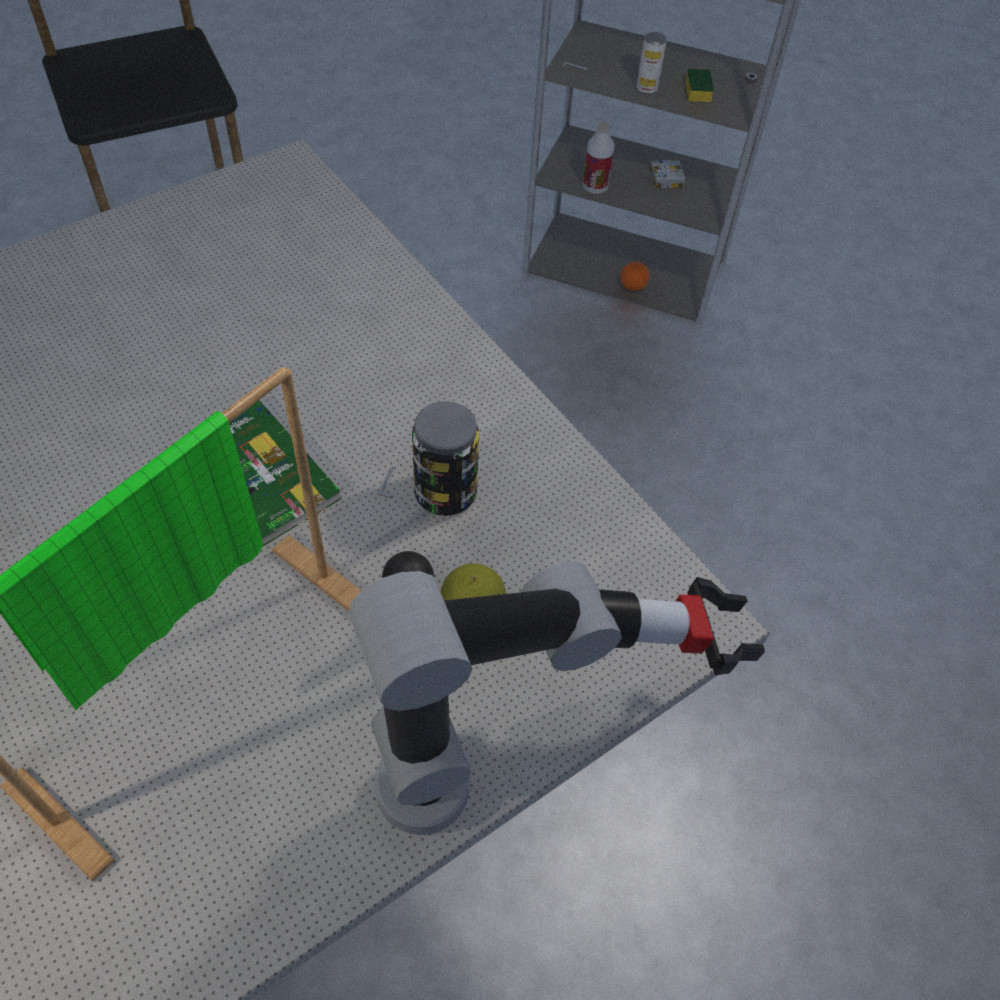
Operator: Tell me the distance between the camera and pixel (925, 386). Answer in a sentence.
Robot: Its depth is about 2.82 m.
Operator: Kindly provide the distance between the jar near (445, 458) and pixel (889, 489). Tell me briefly.
Robot: 1.69 m or so.
Operator: distance camera the jar near (445, 458)
Tell me briefly.
Robot: Roughly 1.29 m.
Operator: Figure out the depth difference between pixel (79, 186) and the closer pixel (889, 489)
Tell me briefly.
Robot: Estimated 0.55 m.
Operator: From this vantage point, how far off is pixel (402, 556)? Answer in a sentence.
Robot: I'd say 1.28 m.
Operator: What is the distance between the camera and pixel (121, 588)? Tell me briefly.
Robot: 0.97 m from the camera.
